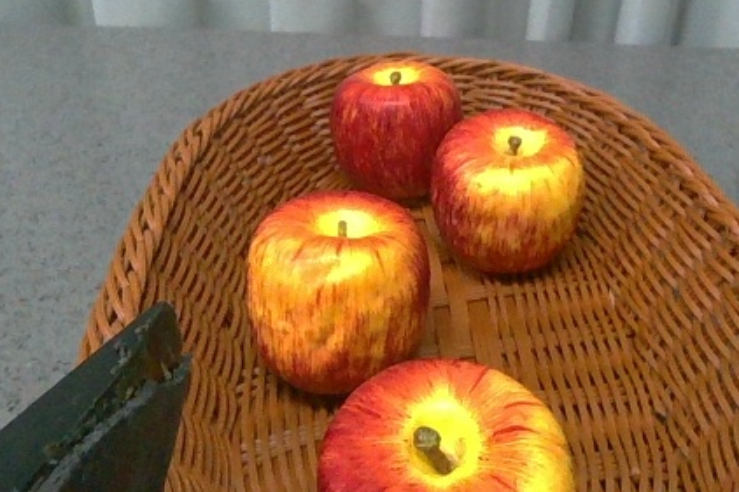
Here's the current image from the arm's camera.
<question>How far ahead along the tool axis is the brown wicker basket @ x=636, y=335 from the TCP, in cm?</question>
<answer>About 14.2 cm.</answer>
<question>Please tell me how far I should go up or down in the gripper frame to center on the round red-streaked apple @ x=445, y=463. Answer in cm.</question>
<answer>The up/down move of the end effector in its own frame that lines it up with the round red-streaked apple @ x=445, y=463 is 8.0 cm down.</answer>
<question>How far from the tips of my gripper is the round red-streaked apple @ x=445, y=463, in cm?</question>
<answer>Close to 8.7 cm.</answer>
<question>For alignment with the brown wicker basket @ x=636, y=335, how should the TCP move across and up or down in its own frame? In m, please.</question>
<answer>To center the brown wicker basket @ x=636, y=335 on the tool axis, the gripper moves 0.093 m right and 0.142 m down.</answer>
